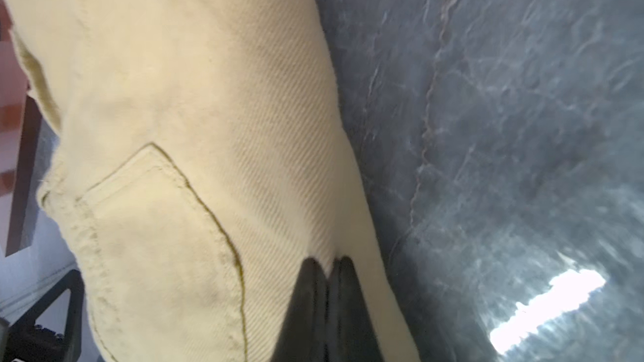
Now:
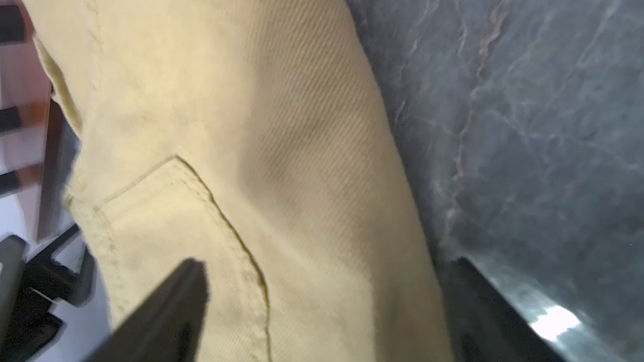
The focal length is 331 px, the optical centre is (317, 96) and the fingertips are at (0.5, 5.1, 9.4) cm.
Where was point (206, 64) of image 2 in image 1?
[180, 48]
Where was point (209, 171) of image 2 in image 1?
[183, 158]
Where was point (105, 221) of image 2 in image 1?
[86, 210]
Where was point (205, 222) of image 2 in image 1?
[183, 207]
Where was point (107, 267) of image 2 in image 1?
[89, 259]
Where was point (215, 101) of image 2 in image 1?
[188, 87]
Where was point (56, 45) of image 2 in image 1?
[35, 37]
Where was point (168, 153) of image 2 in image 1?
[145, 140]
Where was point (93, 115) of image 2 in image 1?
[76, 103]
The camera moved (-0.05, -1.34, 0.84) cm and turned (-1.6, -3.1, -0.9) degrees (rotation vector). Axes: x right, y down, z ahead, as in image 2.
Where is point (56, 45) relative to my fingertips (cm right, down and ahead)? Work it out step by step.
Same point in image 1: (35, 37)
Lens distortion: small
Corrected for the turn = (35, 37) rotated by (1.6, 3.1, 0.9) degrees = (64, 26)
Parallax in y = 26 - 45 = -19 px
Pixels from centre = 26 - 96 = -70 px
Depth = (focal length * move down - pixels from centre * move ahead) / parallax = (331 * (-1.34) - (-70) * 0.84) / (-19) = (-443.54 - (-58.8)) / (-19) = -384.74 / (-19) = 20.2 cm
Right of the camera ≈ -15.9 cm
Down from the camera ≈ -2.9 cm
Offset = (right, down, depth) - fingertips = (-15.9, -2.9, 20.2) - (0.5, 5.1, 9.4) = (-16.4, -8.0, 10.8) cm
Would the fingertips close on that exact spot? no
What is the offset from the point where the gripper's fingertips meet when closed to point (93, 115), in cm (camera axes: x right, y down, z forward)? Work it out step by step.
Same point in image 1: (76, 103)
Lens distortion: small
Corrected for the turn = (76, 103) rotated by (1.6, 3.1, 0.9) degrees = (102, 90)
Parallax in y = 90 - 115 = -25 px
Pixels from centre = 90 - 96 = -6 px
Depth = (focal length * move down - pixels from centre * move ahead) / parallax = (331 * (-1.34) - (-6) * 0.84) / (-25) = (-443.54 - (-5.04)) / (-25) = -438.5 / (-25) = 17.5 cm
Right of the camera = (x - centre x) * depth / focal length = (93 - 317) * 17.5 / 331 = -11.8 cm
Down from the camera = (y - centre y) * depth / focal length = (115 - 96) * 17.5 / 331 = 1.0 cm
Offset = (right, down, depth) - fingertips = (-11.8, 1.0, 17.5) - (0.5, 5.1, 9.4) = (-12.3, -4.1, 8.1) cm
Would the fingertips close on that exact spot? no
